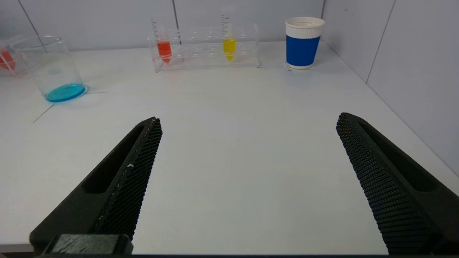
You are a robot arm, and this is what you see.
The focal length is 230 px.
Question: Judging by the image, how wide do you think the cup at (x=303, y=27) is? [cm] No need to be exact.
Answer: 6 centimetres

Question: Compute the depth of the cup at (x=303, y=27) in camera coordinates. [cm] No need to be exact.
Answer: 44 centimetres

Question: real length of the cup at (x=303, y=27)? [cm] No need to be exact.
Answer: 11 centimetres

